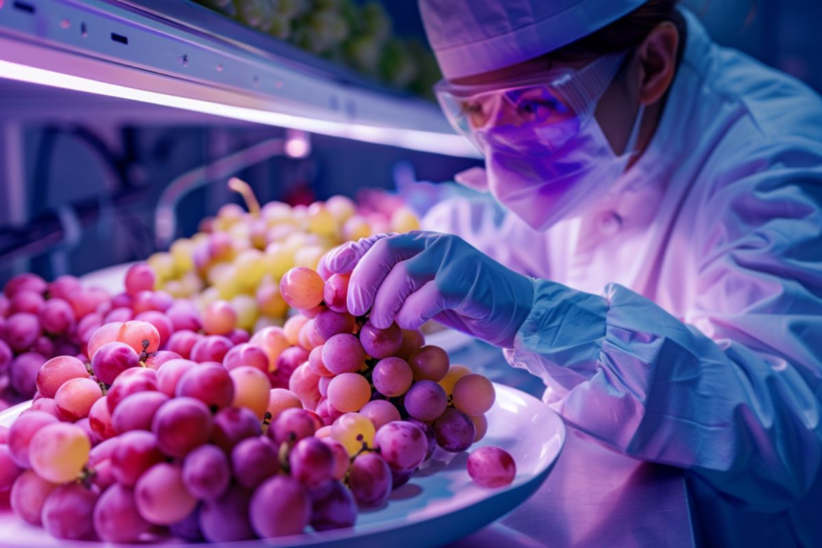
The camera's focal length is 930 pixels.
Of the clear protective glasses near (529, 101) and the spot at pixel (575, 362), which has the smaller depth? spot at pixel (575, 362)
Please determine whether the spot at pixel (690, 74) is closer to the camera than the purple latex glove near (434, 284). nope
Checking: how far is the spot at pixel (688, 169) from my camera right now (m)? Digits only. 0.868
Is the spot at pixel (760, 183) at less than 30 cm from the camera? nope
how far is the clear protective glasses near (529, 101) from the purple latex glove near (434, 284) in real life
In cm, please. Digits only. 22.6
